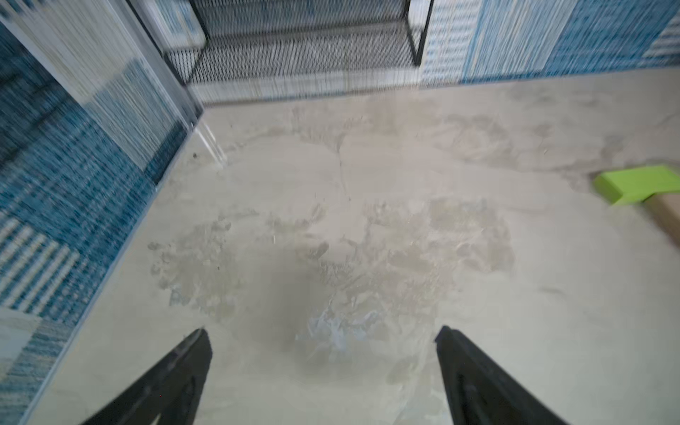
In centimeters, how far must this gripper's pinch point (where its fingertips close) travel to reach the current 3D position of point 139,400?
6.1

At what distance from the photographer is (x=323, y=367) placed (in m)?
0.19

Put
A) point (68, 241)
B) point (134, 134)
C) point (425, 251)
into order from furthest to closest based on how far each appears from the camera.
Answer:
point (134, 134) > point (68, 241) > point (425, 251)

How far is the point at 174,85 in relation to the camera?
1.345ft

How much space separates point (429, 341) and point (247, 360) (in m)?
0.15

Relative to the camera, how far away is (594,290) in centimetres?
19.9

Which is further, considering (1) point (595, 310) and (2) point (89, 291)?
(2) point (89, 291)

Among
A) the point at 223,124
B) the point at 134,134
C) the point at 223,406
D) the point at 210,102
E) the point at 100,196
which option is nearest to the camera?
the point at 223,406

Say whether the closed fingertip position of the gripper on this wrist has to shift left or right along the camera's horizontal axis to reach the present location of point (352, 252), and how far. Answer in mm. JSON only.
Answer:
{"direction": "right", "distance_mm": 20}

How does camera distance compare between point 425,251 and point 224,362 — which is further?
point 425,251

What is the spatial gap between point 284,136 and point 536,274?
34.2 centimetres

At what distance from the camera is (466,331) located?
19.3 cm

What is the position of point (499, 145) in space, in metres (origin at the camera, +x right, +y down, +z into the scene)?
(0.214, -0.075, 0.305)

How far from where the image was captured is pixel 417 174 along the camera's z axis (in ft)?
0.97

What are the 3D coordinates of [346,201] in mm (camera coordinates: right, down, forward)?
(16, -7, 283)

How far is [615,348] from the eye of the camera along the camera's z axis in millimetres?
176

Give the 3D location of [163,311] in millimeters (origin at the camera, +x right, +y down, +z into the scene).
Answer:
(-169, 96, 236)

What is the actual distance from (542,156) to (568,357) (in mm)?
211

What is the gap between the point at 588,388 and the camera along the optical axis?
0.17 meters

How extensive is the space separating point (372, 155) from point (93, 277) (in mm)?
370

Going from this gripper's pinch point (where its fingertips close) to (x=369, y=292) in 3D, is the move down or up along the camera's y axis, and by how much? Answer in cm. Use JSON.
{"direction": "down", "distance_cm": 2.3}

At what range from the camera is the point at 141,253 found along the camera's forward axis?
0.28 meters

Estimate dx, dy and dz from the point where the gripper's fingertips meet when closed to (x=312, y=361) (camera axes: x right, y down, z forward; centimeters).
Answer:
(-1.7, 6.8, 9.9)

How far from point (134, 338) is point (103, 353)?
0.092ft

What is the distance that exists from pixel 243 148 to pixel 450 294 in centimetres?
33.0

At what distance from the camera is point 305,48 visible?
1.254 ft
